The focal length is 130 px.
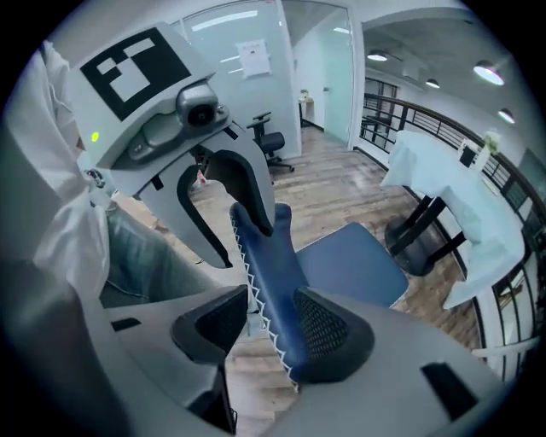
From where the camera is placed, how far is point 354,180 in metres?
1.375

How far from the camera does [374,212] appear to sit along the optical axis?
1.058 m

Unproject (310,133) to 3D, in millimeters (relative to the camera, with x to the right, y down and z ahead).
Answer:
(880, -2103, 2604)

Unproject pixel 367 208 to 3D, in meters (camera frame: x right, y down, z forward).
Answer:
(0.920, -0.139, 1.095)

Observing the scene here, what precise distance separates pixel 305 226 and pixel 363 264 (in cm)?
68.8

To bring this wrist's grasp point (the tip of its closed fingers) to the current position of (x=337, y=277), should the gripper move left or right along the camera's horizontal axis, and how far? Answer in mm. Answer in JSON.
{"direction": "right", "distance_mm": 248}

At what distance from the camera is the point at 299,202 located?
1.299m

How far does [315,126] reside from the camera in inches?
112.63

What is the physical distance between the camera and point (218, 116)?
0.099 metres

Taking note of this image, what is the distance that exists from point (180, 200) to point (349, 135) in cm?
251.9

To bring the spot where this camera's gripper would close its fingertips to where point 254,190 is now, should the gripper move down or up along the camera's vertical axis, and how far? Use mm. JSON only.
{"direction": "up", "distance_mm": 86}

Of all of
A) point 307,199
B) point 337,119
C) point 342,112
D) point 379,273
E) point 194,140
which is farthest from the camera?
point 337,119

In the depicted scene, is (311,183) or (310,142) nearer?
(311,183)

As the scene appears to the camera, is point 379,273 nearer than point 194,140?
No

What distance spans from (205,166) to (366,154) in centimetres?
244.4

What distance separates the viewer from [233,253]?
1122mm

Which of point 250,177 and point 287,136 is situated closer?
point 250,177

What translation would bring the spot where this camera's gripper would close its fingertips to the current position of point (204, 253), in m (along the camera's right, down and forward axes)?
(-0.058, -0.025, 0.004)

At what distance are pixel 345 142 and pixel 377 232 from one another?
70.29 inches

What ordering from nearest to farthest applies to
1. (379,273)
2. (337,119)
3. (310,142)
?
(379,273), (337,119), (310,142)

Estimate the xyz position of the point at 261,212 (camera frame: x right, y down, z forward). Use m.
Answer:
(-0.013, -0.011, 0.133)

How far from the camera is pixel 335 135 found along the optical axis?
80.39 inches

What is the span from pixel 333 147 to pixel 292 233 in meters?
1.943

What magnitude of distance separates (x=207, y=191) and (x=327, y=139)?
2477 mm

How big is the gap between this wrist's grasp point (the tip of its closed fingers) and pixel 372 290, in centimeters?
50.2

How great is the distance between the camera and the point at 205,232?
0.109m

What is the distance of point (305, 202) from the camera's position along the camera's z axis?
1281mm
